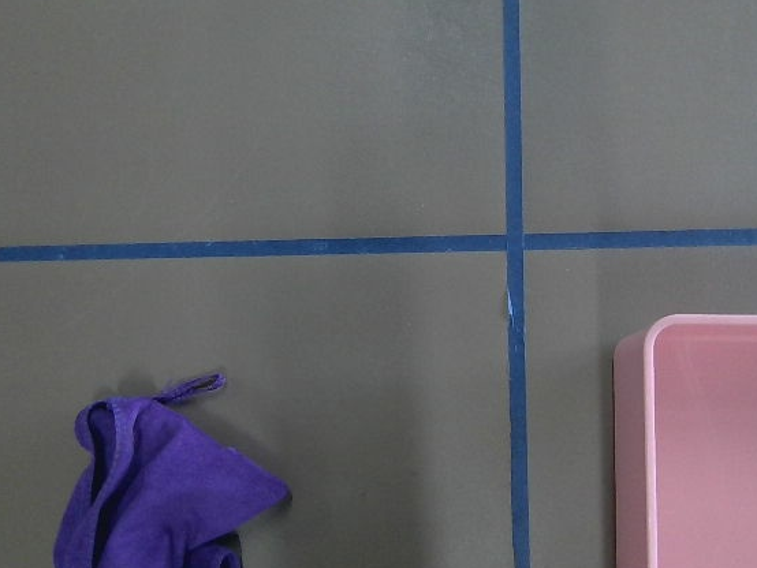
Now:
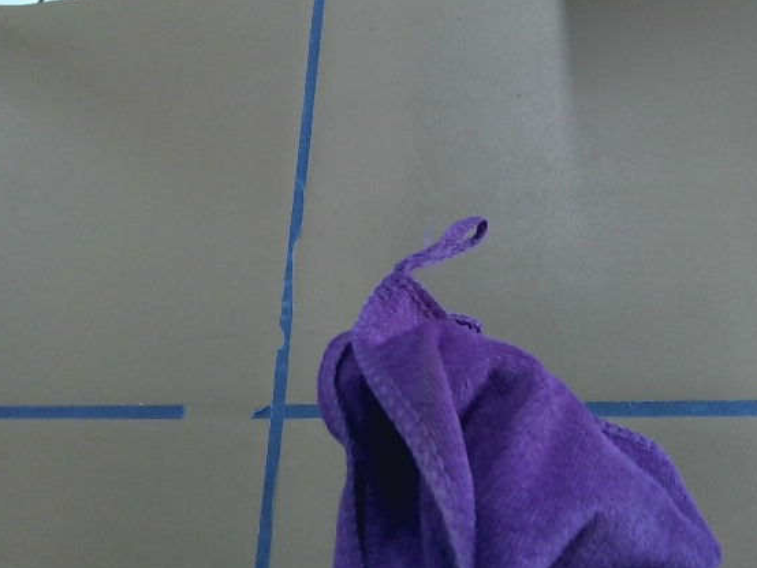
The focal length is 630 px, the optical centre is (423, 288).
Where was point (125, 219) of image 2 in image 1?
out of view
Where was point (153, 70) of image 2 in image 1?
out of view
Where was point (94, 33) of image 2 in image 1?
out of view
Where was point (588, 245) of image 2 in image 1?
[221, 90]
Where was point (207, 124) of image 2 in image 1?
out of view
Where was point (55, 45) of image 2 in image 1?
out of view
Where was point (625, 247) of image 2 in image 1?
[257, 94]
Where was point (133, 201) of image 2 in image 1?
out of view
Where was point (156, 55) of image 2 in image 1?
out of view
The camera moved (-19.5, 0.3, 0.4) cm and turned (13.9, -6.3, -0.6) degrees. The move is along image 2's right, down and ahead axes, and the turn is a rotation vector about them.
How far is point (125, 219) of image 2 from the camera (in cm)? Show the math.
Same point in image 1: out of view, so can't triangulate
Depth ≈ 50.4 cm
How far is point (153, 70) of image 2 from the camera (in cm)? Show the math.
Same point in image 1: out of view, so can't triangulate
Depth ≈ 54.4 cm
